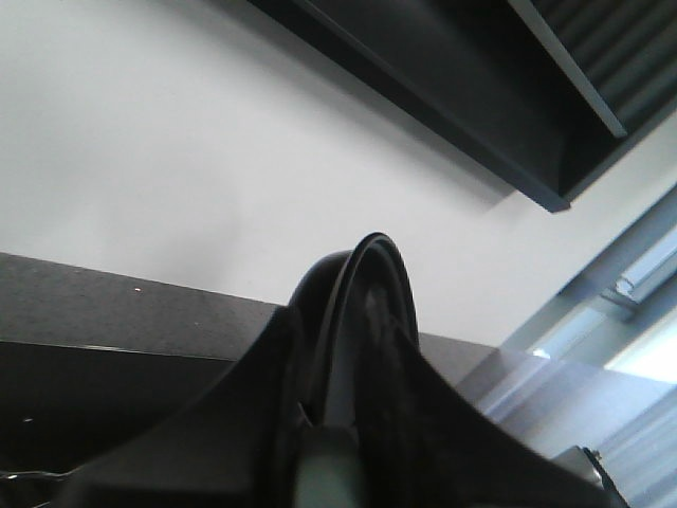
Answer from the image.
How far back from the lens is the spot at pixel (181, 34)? 39.5cm
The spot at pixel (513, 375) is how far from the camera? 108.9cm
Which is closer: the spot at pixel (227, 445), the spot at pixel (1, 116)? the spot at pixel (227, 445)
